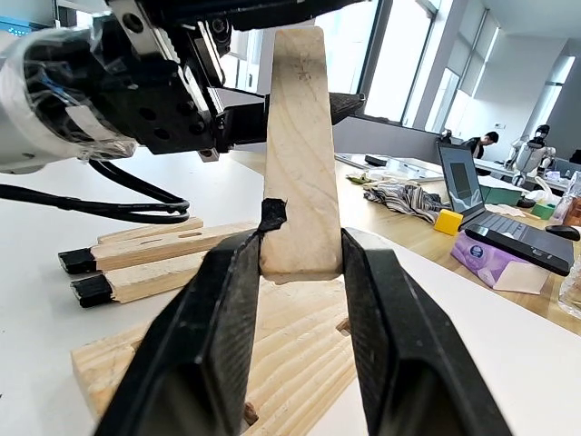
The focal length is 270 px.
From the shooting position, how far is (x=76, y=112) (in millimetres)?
143

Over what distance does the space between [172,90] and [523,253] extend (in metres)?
0.538

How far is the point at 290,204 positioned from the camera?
0.340ft

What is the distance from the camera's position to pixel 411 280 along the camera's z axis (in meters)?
0.066

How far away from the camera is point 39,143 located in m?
0.154

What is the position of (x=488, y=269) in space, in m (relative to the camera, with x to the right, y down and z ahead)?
(0.328, 0.070, 0.469)

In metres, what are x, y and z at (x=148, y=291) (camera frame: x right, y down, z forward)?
(-0.147, 0.063, 0.276)

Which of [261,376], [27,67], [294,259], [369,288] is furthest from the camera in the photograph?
[261,376]

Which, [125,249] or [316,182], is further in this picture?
[125,249]

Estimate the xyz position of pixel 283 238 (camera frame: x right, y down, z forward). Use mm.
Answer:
(-4, 3, 97)

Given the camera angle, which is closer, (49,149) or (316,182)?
(316,182)

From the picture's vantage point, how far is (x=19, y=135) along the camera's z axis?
0.149m

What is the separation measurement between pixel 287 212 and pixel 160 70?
0.289 feet

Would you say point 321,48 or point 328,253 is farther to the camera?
point 321,48

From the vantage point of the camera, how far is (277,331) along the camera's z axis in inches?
8.89

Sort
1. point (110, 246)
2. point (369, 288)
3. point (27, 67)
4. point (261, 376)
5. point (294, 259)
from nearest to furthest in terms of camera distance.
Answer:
point (369, 288) < point (294, 259) < point (27, 67) < point (261, 376) < point (110, 246)

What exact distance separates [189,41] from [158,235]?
263mm

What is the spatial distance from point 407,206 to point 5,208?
2.669ft

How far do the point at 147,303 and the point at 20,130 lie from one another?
0.176 meters

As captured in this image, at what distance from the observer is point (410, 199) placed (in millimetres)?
786

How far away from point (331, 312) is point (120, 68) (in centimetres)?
23.5

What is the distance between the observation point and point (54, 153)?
163 millimetres

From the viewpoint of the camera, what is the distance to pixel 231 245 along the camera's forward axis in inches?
3.08
